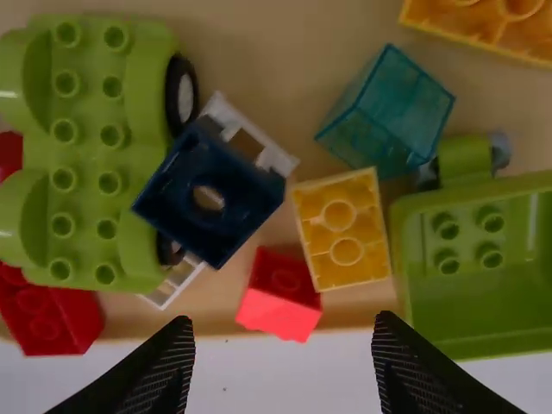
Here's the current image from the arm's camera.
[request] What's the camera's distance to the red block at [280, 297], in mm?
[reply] 134
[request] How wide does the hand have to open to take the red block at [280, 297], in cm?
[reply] 3.2
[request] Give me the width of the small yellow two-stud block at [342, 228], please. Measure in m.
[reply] 0.032
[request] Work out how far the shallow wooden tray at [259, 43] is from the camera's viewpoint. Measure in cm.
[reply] 12.6
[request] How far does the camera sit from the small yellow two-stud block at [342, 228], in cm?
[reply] 12.7
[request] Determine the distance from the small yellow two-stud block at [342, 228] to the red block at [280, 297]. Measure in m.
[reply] 0.037
